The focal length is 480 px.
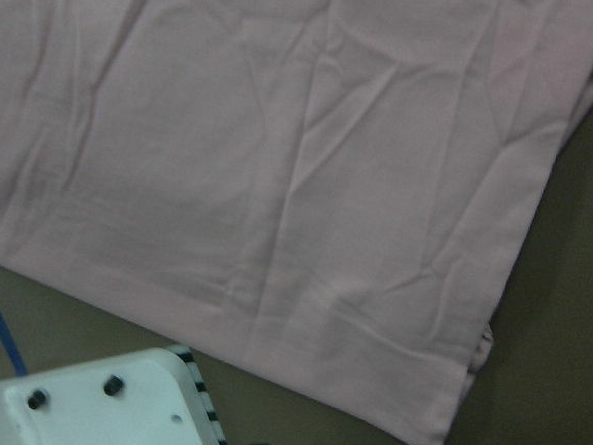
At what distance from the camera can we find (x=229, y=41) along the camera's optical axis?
0.235 meters

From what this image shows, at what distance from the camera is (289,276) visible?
252mm

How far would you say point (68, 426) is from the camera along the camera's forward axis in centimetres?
31.7

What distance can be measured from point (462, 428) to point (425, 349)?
51mm

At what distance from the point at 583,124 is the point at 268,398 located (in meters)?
0.213

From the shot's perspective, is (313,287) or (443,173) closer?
(443,173)

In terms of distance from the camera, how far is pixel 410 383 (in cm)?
24.7

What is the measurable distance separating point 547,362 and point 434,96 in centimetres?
14.1

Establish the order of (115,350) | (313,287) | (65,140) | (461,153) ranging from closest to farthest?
(461,153)
(313,287)
(65,140)
(115,350)

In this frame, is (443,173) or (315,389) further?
(315,389)

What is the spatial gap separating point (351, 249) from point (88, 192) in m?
0.154

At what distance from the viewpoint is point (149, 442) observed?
0.304 m

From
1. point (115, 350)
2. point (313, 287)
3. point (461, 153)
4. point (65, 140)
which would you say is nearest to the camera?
point (461, 153)

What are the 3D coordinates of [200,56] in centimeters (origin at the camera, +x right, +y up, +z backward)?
(-4.8, 8.4, -24.0)

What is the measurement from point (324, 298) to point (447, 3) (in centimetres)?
15.1

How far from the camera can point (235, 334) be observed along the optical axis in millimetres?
265

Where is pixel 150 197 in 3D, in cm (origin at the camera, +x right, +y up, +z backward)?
(-8.1, 1.4, -26.4)

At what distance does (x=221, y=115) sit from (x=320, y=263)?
0.301 feet

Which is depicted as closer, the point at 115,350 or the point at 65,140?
the point at 65,140

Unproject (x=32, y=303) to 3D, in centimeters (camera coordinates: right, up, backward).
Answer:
(-16.7, -5.1, -30.3)

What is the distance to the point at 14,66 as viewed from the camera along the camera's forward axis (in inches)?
10.60

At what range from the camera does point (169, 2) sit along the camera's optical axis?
238 millimetres

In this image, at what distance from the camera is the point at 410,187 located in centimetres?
22.8
